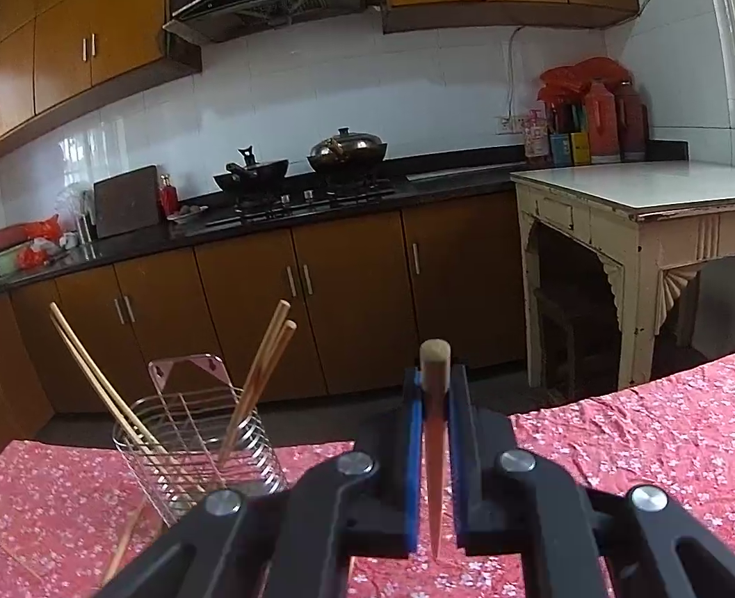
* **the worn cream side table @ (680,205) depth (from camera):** 0.559 meters.
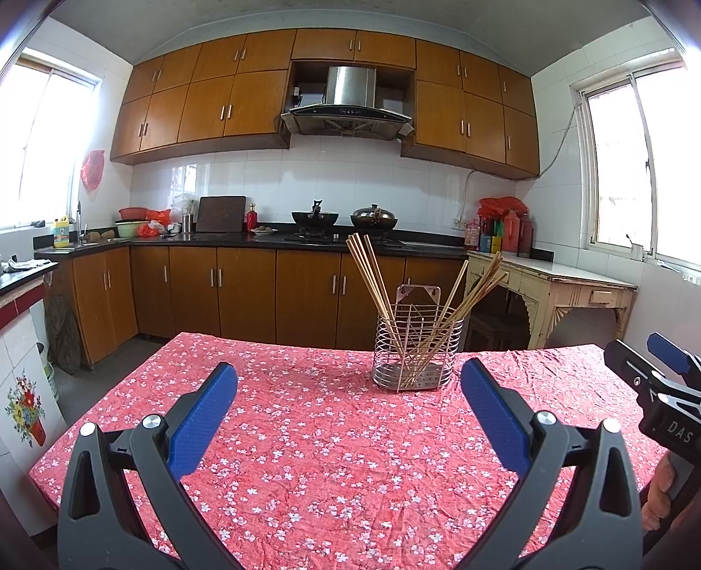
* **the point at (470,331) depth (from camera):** 1.440 meters.
